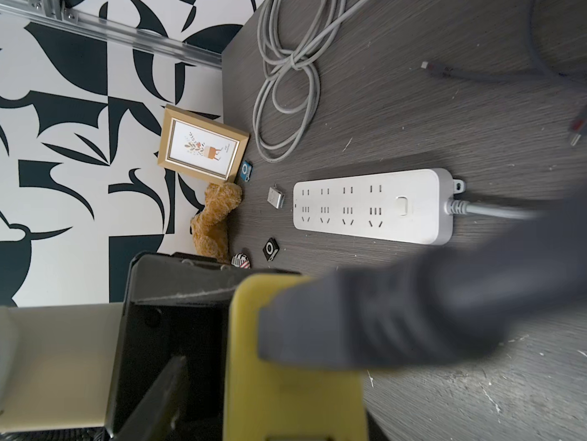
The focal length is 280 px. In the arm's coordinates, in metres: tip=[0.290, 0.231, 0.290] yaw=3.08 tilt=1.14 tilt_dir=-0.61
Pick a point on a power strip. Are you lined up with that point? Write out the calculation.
Power strip: at (391, 206)
Going straight down, the gripper lands at: (560, 285)
Gap right in the image: about -0.124 m
Gap up in the image: about 0.063 m
Image right, in the arm's axes = (cos(yaw), sin(yaw)) = (cos(3.08), sin(3.08)) = (-0.998, 0.062)
Image up, in the arm's axes = (-sin(yaw), cos(yaw)) = (-0.062, -0.998)
Move = gap right * image right + gap up * image up = -0.124 * (-0.998, 0.062) + 0.063 * (-0.062, -0.998) = (0.120, -0.071) m
Target = tip + move = (0.290, 0.231) + (0.120, -0.071) = (0.410, 0.160) m
Distance to move = sqrt(0.120^2 + (-0.071)^2) = 0.139 m
Lined up (within 0.02 m)? 0.139 >= 0.02, so no
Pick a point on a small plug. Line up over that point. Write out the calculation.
Small plug: at (582, 126)
Going straight down, the gripper lands at: (560, 285)
Gap right in the image: about 0.015 m
Gap up in the image: about 0.115 m
Image right, in the arm's axes = (cos(yaw), sin(yaw)) = (cos(3.08), sin(3.08)) = (-0.998, 0.062)
Image up, in the arm's axes = (-sin(yaw), cos(yaw)) = (-0.062, -0.998)
Move = gap right * image right + gap up * image up = 0.015 * (-0.998, 0.062) + 0.115 * (-0.062, -0.998) = (-0.022, -0.114) m
Target = tip + move = (0.290, 0.231) + (-0.022, -0.114) = (0.268, 0.117) m
Distance to move = sqrt((-0.022)^2 + (-0.114)^2) = 0.116 m
Already lined up (within 0.02 m)? 0.116 >= 0.02, so no
